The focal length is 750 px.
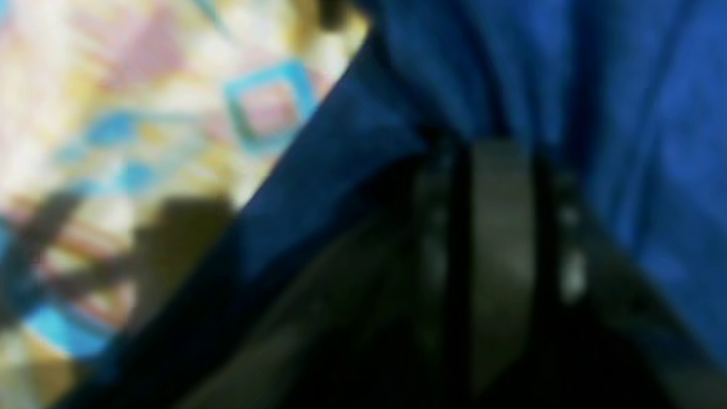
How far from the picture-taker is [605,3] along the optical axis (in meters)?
0.12

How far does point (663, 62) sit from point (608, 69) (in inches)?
0.40

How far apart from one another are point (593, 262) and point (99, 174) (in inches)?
2.84

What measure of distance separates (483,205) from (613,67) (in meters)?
0.04

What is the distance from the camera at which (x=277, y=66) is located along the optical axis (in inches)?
4.70

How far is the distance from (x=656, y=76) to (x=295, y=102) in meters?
0.06

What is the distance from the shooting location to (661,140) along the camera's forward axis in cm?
11.7

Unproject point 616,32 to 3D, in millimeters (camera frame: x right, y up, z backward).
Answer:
(40, 28, -115)

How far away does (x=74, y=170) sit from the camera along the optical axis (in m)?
0.12

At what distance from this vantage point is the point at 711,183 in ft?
0.39

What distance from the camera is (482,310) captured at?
96mm

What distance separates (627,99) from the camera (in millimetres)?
115

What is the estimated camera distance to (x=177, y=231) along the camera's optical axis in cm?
11.6

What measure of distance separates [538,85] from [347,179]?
0.109 ft

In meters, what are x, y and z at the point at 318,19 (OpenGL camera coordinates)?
(-0.006, 0.028, -0.118)

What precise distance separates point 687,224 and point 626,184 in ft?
0.05

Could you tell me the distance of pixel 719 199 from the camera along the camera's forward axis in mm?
119

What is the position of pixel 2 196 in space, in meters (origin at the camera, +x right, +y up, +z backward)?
(-0.050, 0.001, -0.115)
